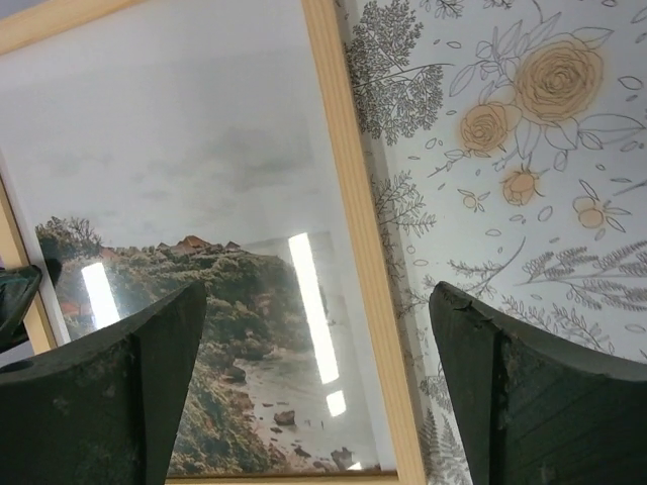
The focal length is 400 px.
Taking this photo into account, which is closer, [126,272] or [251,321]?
[251,321]

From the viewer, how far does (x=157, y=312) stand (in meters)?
0.110

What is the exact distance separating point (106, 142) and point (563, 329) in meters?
0.355

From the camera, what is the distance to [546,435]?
0.242 feet

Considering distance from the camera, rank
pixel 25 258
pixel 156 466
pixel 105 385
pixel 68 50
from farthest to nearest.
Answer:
1. pixel 25 258
2. pixel 68 50
3. pixel 156 466
4. pixel 105 385

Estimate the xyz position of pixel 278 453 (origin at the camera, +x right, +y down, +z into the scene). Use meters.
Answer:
(-0.038, 0.186, 0.350)

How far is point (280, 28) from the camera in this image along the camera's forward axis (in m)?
0.265

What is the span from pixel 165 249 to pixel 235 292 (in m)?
0.070

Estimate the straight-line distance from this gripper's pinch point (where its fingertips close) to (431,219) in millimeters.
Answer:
141

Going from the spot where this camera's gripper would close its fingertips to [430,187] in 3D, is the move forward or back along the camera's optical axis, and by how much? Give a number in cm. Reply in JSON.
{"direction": "forward", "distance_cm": 10.9}

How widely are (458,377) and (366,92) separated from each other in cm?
21.0

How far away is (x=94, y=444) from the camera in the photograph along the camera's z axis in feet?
0.250

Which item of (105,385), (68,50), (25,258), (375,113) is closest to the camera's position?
(105,385)

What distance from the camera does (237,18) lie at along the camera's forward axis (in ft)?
0.893

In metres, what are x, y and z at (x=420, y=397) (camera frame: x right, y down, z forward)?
(0.077, 0.121, 0.310)

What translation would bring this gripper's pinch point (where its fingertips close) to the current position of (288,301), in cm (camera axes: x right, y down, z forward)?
(-2.4, 2.8, 16.3)

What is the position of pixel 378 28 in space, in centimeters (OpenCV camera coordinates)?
(3.7, -13.9, 25.3)

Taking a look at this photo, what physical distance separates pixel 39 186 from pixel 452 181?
0.346 meters

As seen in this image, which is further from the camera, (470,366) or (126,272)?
(126,272)

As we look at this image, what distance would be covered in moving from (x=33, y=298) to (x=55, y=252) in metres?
0.053

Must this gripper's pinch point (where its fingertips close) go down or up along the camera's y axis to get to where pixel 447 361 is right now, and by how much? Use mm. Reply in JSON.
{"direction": "down", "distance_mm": 21}

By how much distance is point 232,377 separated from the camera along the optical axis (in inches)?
13.57

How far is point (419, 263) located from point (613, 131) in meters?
0.134

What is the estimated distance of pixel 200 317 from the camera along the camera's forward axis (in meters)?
0.145

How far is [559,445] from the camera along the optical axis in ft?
0.230

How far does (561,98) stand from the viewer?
198 mm

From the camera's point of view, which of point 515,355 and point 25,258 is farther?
point 25,258
